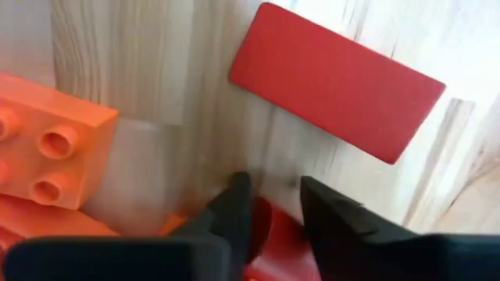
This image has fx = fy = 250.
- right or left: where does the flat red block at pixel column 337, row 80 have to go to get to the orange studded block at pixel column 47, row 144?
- Left.
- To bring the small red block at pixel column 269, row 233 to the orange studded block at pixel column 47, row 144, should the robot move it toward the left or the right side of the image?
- Left.
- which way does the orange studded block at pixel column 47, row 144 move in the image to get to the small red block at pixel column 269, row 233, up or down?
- Down.
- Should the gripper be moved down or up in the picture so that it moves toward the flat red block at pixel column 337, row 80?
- Up.
